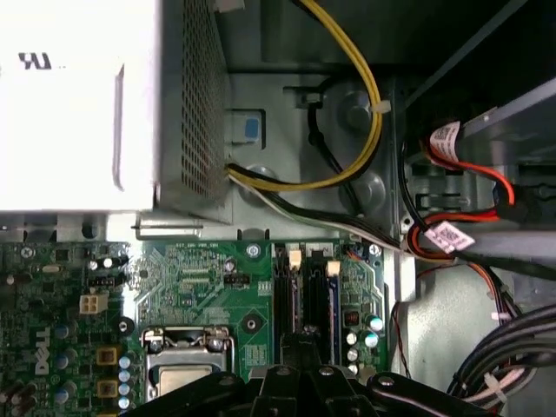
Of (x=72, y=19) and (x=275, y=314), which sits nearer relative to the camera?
(x=72, y=19)

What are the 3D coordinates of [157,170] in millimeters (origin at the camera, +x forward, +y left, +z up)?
(67, 23, 8)

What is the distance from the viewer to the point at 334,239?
211mm

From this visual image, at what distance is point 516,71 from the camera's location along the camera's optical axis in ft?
0.406

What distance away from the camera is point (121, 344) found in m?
0.200

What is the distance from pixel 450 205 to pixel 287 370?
163 mm

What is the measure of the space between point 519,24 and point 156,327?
0.722ft

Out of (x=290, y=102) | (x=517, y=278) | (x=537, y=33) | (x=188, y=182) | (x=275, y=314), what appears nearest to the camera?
(x=188, y=182)

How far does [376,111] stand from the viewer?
0.148m

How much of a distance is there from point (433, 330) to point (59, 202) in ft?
0.755

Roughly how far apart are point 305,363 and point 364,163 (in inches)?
3.63

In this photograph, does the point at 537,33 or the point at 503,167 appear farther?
the point at 503,167

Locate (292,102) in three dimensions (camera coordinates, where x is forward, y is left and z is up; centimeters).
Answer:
(22.4, -1.0, 7.2)

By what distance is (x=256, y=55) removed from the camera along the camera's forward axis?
20.0 centimetres

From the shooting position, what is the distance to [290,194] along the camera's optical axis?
0.220 meters

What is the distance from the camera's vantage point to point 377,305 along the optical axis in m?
0.208

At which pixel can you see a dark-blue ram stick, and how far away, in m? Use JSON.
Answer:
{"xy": [332, 300], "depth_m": 0.189}

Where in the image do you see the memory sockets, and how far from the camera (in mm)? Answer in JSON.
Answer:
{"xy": [288, 291], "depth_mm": 202}

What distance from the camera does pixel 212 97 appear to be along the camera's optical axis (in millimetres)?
139
